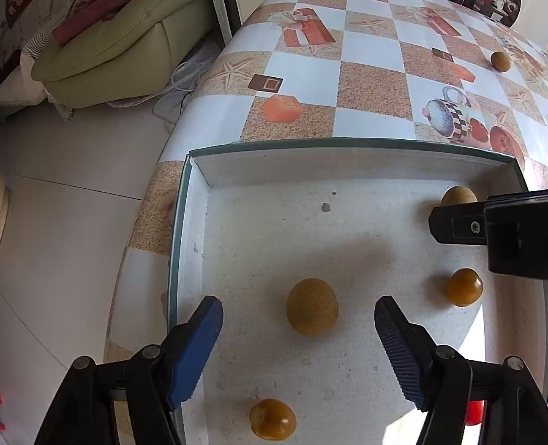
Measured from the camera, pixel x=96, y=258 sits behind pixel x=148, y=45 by 16.6 cm.
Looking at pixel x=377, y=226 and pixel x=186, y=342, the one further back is pixel x=377, y=226.
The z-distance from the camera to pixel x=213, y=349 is 12.9 cm.
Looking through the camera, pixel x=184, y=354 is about 7.6 cm away.
